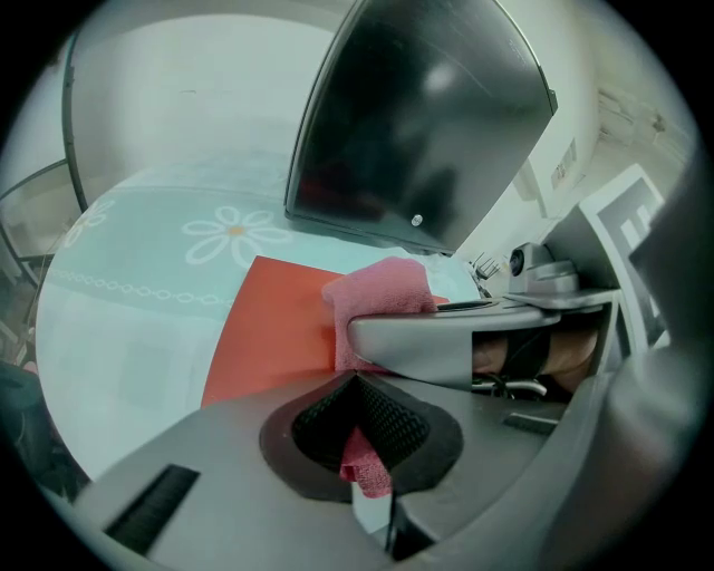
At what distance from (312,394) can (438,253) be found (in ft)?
1.38

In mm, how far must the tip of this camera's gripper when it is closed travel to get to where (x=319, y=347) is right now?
36

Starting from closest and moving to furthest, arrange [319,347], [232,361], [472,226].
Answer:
1. [232,361]
2. [319,347]
3. [472,226]

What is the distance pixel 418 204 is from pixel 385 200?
62mm

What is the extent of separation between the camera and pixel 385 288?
95 mm

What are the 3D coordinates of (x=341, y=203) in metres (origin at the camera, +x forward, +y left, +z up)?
(0.223, 0.020, 0.116)

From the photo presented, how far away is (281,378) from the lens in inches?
3.67

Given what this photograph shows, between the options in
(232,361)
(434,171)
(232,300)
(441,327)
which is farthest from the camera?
(434,171)

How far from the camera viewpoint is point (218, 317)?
12.5 cm

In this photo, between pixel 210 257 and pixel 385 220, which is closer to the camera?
pixel 210 257

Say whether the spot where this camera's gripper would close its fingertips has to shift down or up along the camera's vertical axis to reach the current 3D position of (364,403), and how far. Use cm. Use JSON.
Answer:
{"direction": "down", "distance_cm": 1.9}

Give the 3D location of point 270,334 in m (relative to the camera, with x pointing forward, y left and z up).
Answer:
(0.109, 0.060, -0.034)

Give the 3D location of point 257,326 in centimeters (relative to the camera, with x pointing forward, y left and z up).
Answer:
(10.8, 7.0, -2.9)

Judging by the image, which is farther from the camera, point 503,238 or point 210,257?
point 503,238

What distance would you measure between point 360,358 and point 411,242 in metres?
0.27

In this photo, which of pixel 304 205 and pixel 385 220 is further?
pixel 385 220

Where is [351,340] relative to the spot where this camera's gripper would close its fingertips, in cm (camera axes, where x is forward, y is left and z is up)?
(-1.2, 1.0, 2.0)

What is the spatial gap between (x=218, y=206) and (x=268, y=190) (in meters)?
0.12

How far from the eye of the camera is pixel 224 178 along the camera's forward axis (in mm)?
286

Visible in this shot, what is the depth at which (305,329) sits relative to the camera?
12.1cm

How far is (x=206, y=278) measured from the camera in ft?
0.47

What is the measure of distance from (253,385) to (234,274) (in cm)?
12.6

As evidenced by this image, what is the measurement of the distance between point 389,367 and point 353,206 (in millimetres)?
218

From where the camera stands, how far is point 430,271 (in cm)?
32.0

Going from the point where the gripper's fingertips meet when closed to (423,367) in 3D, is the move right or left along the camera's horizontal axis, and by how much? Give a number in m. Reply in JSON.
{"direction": "right", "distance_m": 0.021}

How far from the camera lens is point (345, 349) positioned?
0.10 meters

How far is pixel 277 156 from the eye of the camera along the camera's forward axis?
0.49 metres
